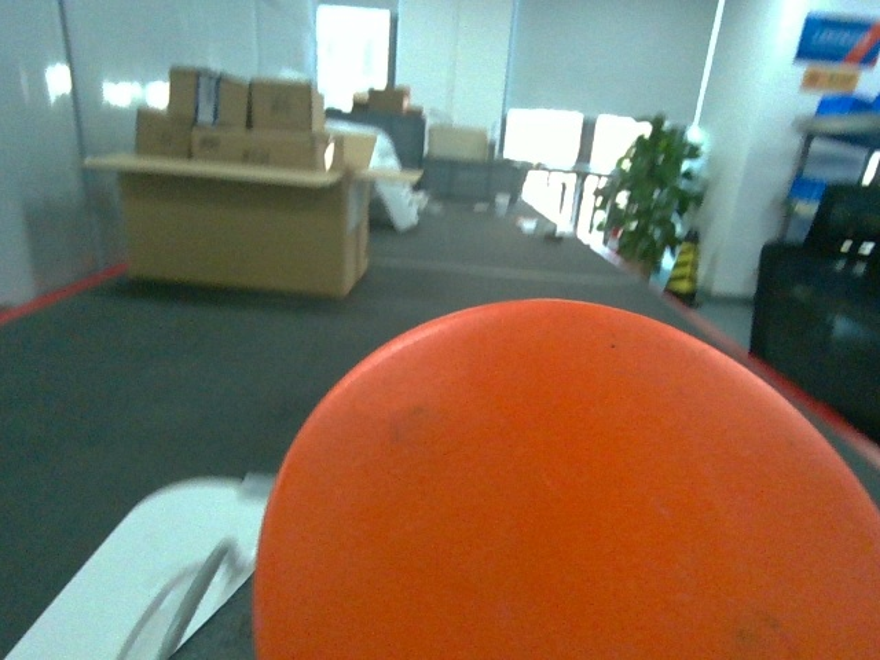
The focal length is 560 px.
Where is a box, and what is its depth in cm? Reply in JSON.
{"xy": [160, 134], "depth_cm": 110.3}
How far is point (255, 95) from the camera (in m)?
1.101
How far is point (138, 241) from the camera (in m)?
1.104
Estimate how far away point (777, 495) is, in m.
0.064
